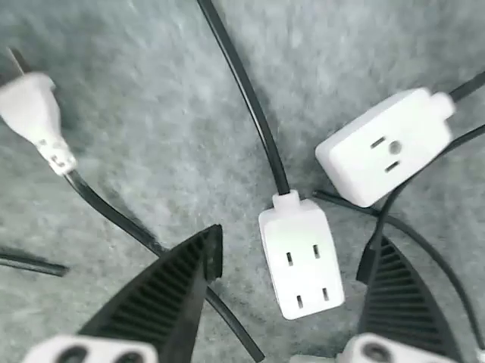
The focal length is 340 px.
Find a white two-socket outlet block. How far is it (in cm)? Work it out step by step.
Location: (389, 143)
Edge pixels: (332, 183), (451, 100)
Size in pixels = √((451 - 332)² + (183 - 100)²) = 145 px
Real size ≈ 5.9 cm
Distance from the camera = focal length × real size / size in pixels = 340 × 5.9 / 145 = 13.8 cm
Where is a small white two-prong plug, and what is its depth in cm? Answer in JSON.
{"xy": [29, 107], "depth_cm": 13.8}
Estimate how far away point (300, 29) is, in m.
0.146
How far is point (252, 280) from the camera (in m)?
0.172
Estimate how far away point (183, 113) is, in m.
0.150
